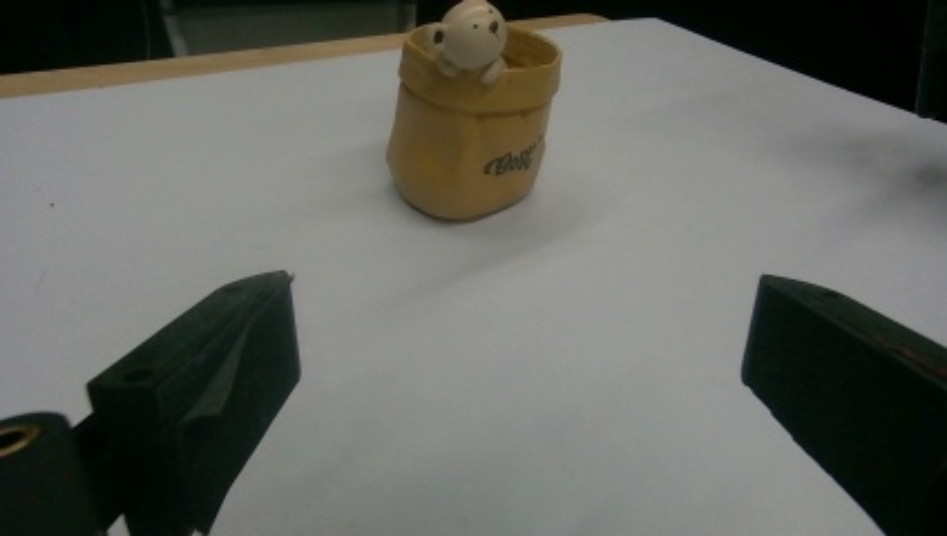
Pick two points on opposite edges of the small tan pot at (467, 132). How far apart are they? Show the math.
Actual span: about 7.4 cm
Opposite edges: (395, 110), (543, 132)
Apparent span = sqrt((543 - 395)^2 + (132 - 110)^2) = 150 px
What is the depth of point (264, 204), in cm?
24.8
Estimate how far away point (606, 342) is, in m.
0.201
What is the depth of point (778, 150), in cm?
35.9
